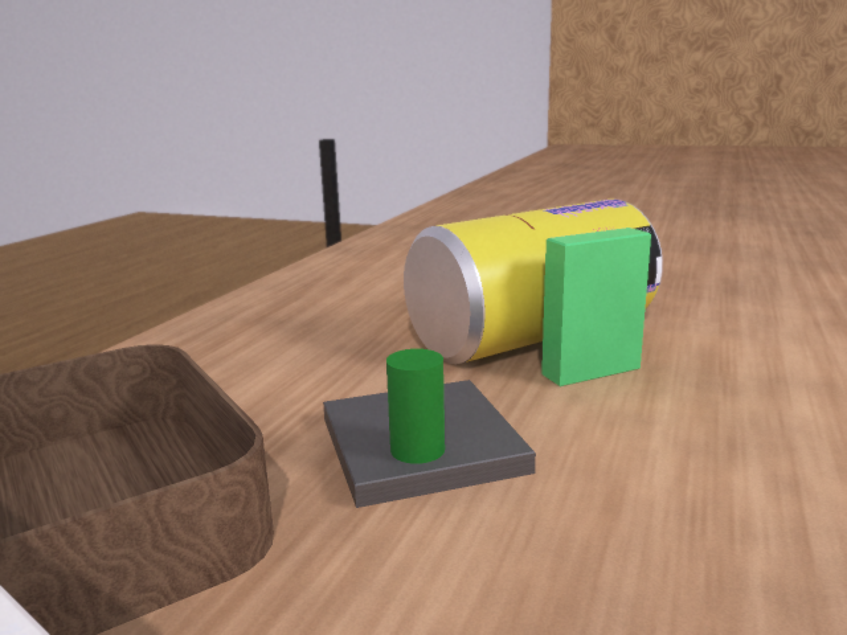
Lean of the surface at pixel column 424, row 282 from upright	0°
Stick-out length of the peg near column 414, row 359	3.4 centimeters
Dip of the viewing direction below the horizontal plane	19°
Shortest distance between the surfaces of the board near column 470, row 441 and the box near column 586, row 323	4.0 centimeters
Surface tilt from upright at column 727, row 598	90°
